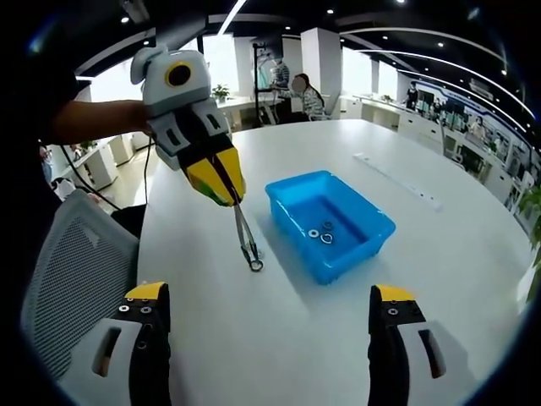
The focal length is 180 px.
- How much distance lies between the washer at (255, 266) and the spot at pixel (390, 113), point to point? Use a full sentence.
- Taking depth into account, the washer at (255, 266) and the spot at pixel (390, 113) are 3.557 m apart.
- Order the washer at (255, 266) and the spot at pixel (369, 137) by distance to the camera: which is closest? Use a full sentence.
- Of the spot at pixel (369, 137) and the washer at (255, 266), the one nearer the lens is the washer at (255, 266).
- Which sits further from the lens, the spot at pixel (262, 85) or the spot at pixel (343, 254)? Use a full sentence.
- In this photo, of the spot at pixel (343, 254) and the spot at pixel (262, 85), the more distant one is the spot at pixel (262, 85).
